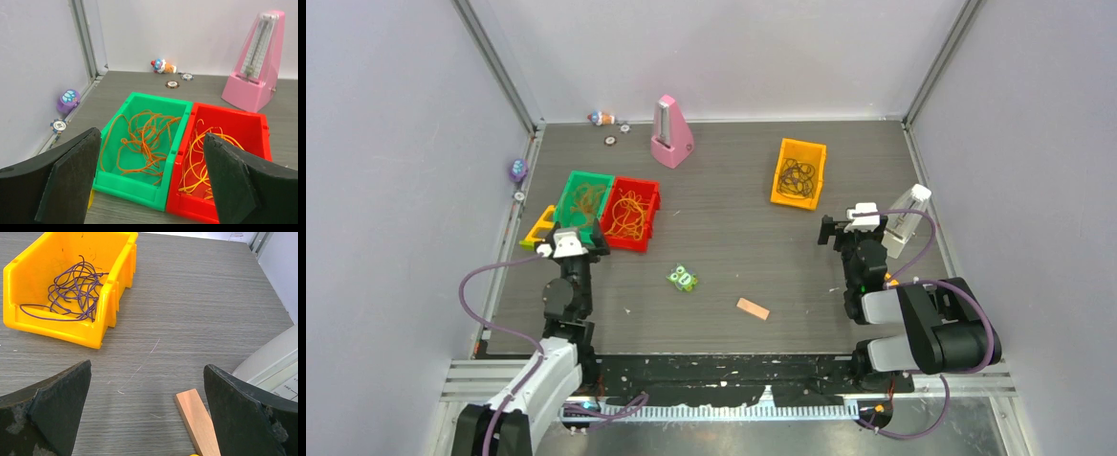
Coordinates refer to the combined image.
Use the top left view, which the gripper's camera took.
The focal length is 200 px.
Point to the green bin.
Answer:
(131, 187)

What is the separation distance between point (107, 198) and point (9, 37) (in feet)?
1.099

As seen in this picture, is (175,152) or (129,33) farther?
(129,33)

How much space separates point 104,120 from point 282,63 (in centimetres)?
52.1

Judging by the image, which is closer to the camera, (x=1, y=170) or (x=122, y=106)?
(x=1, y=170)

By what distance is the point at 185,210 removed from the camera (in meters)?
0.249

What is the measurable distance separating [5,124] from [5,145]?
37 millimetres

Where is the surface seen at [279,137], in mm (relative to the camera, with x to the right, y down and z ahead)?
(258, 50, 383)

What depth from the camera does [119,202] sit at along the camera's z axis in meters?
0.300

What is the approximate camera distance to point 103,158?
30.6 cm

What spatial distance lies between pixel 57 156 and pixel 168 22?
0.545 metres

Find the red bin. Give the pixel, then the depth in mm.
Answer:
(233, 122), 340 mm

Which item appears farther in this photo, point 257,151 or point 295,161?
point 295,161

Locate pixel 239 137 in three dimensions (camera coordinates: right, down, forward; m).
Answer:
(0.159, 0.044, 0.346)

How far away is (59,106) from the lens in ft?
1.686

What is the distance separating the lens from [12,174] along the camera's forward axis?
0.219 feet

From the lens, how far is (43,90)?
0.470 metres

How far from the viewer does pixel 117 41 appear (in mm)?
618

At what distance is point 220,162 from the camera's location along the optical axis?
0.334 ft
